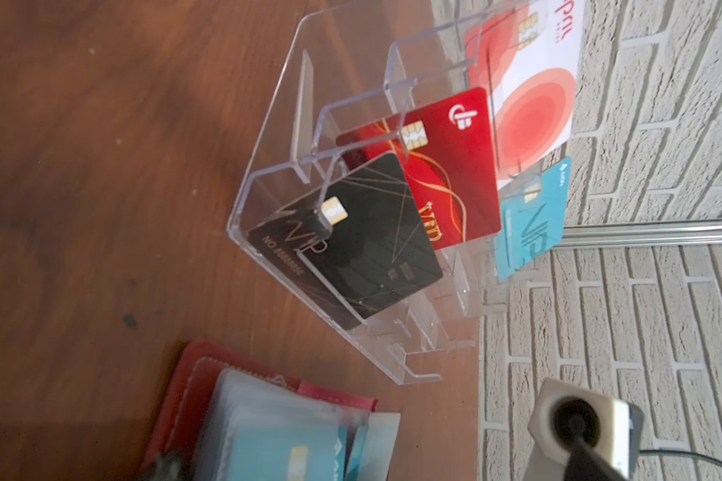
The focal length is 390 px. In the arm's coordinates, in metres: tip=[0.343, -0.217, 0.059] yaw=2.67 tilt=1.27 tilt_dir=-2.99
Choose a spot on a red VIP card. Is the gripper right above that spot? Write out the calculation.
Red VIP card: at (446, 129)
Where the gripper would land: (272, 454)
Gap right in the picture ≈ 0.040 m
Gap up in the picture ≈ 0.095 m
Picture right, in the arm's axes = (cos(yaw), sin(yaw)) = (cos(2.67), sin(2.67)) = (-0.891, 0.454)
Picture up, in the arm's axes = (-sin(yaw), cos(yaw)) = (-0.454, -0.891)
Move = gap right × picture right + gap up × picture up = 0.040 × (-0.891, 0.454) + 0.095 × (-0.454, -0.891) = (-0.079, -0.066) m
Target = tip + move = (0.343, -0.217) + (-0.079, -0.066) = (0.264, -0.283) m
Distance to move = √((-0.079)² + (-0.066)²) = 0.103 m
Lined up (within 0.02 m)? 0.103 ≥ 0.02, so no
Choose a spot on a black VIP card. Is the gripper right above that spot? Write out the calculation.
Black VIP card: at (377, 258)
Where the gripper would land: (272, 454)
Gap right in the picture ≈ 0.055 m
Gap up in the picture ≈ 0.054 m
Picture right, in the arm's axes = (cos(yaw), sin(yaw)) = (cos(2.67), sin(2.67)) = (-0.891, 0.454)
Picture up, in the arm's axes = (-sin(yaw), cos(yaw)) = (-0.454, -0.891)
Move = gap right × picture right + gap up × picture up = 0.055 × (-0.891, 0.454) + 0.054 × (-0.454, -0.891) = (-0.074, -0.023) m
Target = tip + move = (0.343, -0.217) + (-0.074, -0.023) = (0.269, -0.240) m
Distance to move = √((-0.074)² + (-0.023)²) = 0.077 m
Lined up (within 0.02 m)? 0.077 ≥ 0.02, so no
